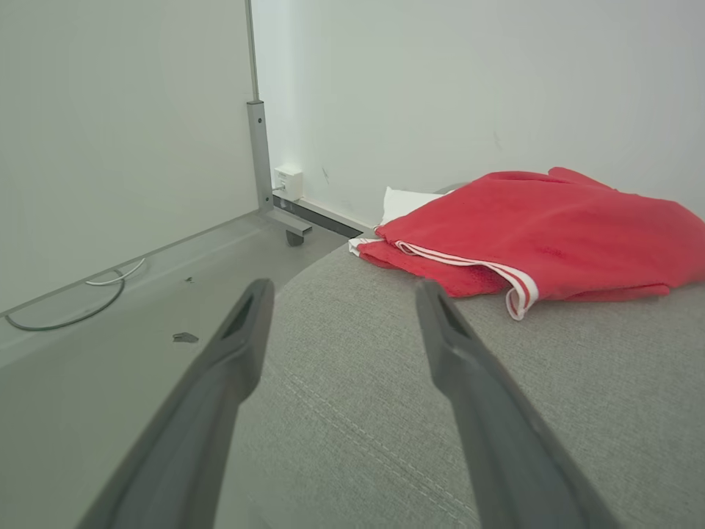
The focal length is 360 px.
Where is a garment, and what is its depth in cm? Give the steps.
Position in the image: (552, 235)
Endpoints: (379, 265), (699, 217)
Span in the image = sqrt((699 - 379)^2 + (265 - 217)^2) = 324 px
Physical span: about 27.3 cm
Distance = focal length * physical span / span in the image = 360 * 27.3 / 324 = 30.3 cm
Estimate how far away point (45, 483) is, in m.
0.478
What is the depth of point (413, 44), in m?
0.735
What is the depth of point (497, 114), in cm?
68.8
